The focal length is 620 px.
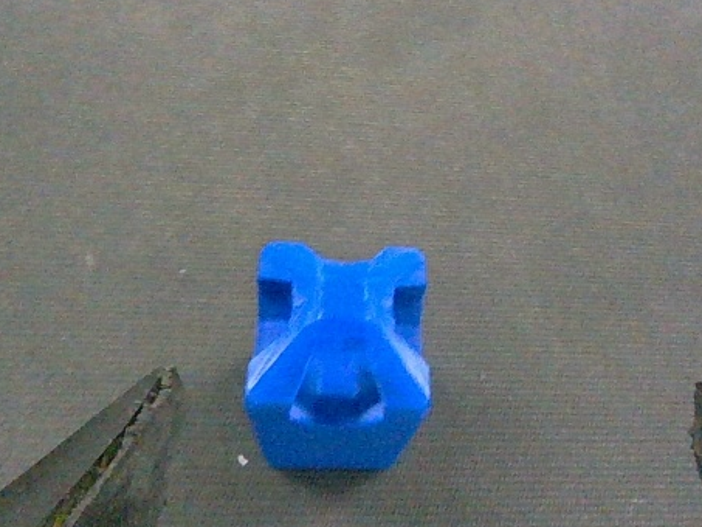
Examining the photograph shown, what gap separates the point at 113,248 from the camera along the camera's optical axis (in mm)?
261

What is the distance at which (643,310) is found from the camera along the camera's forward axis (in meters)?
0.262

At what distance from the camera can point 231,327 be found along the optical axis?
24.7 centimetres

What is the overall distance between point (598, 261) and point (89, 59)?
27.0 centimetres

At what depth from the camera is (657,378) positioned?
0.809 ft

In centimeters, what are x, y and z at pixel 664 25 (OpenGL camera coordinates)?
(19.2, 14.6, -36.3)

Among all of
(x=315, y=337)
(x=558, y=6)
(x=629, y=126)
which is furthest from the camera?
(x=558, y=6)

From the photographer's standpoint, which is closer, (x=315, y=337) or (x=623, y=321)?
(x=315, y=337)

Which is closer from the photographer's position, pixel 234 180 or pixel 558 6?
pixel 234 180

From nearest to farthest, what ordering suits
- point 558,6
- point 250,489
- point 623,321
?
1. point 250,489
2. point 623,321
3. point 558,6

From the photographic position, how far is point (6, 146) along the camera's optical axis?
285 mm

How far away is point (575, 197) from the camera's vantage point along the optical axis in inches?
11.45

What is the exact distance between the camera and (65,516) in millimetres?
70

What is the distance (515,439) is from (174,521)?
4.89 inches

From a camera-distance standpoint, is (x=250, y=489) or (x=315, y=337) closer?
(x=315, y=337)

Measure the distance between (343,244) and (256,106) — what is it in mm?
90

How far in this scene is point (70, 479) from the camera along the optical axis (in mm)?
74

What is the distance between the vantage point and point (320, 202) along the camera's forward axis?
0.916ft

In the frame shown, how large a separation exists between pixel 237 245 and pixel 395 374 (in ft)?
0.451

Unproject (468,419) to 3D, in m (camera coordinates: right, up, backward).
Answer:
(0.045, -0.059, -0.234)

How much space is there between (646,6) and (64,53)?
1.117 ft

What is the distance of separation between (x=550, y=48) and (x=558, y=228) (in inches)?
4.98

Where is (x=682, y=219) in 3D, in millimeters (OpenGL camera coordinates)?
(160, 21, -288)
